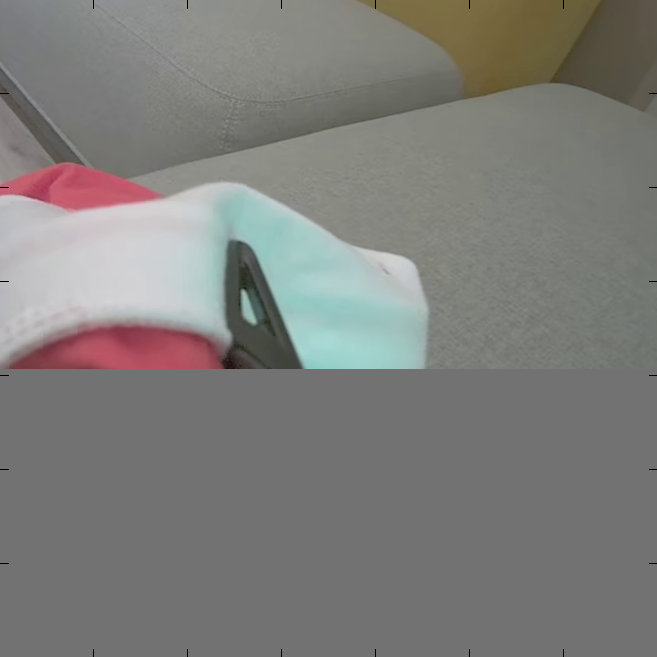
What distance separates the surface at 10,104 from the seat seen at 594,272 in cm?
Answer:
109.5 cm
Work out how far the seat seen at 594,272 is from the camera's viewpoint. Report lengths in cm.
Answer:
43.0 cm
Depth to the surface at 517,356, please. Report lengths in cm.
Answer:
32.6 cm
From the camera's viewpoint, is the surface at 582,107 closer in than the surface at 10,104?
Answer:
Yes
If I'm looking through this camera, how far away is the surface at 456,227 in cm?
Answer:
42.9 cm
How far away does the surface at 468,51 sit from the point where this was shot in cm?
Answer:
102.7 cm
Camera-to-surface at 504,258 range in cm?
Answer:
40.9 cm
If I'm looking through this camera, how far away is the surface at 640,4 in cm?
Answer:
110.1 cm
